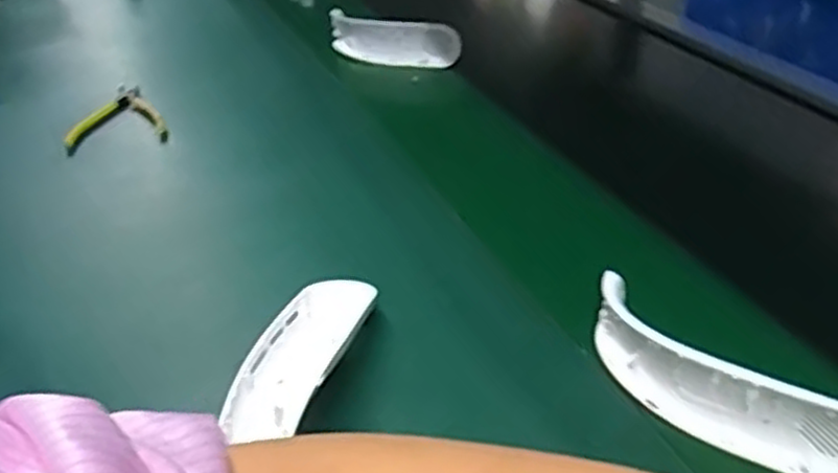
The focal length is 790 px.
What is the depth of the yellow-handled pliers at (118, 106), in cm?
86.8
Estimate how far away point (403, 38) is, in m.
0.97
